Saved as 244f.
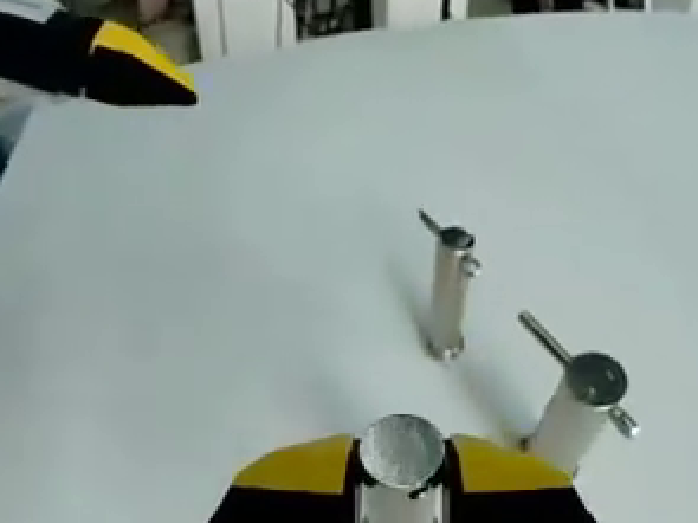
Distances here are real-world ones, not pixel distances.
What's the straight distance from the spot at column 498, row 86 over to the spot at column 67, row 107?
415 mm
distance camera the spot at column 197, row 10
1714 mm
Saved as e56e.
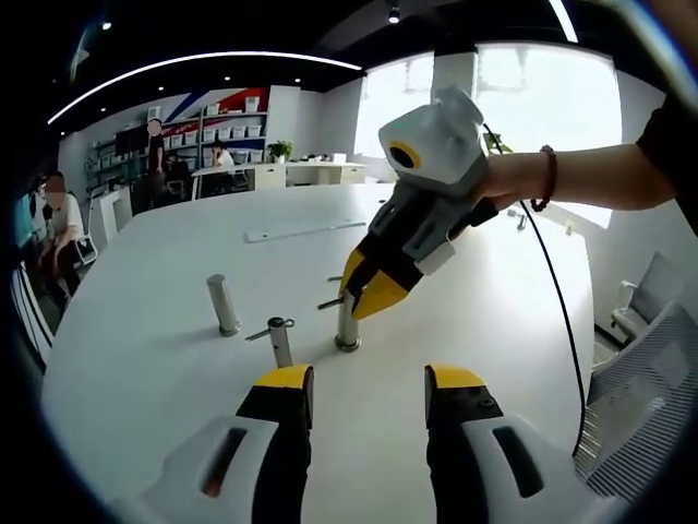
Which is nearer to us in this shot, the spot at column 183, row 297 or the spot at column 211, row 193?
The spot at column 183, row 297
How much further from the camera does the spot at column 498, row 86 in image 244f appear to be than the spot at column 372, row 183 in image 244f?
101 mm
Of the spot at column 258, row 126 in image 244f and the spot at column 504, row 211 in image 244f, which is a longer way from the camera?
The spot at column 258, row 126 in image 244f
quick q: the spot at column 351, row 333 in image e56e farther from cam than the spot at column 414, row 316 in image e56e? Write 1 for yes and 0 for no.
0
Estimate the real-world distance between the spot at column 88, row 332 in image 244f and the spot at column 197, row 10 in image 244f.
1850 mm
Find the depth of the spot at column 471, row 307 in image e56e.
305 mm
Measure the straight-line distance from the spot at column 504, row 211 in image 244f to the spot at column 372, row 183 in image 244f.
83 mm
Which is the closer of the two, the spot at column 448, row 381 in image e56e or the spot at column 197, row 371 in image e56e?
The spot at column 448, row 381 in image e56e
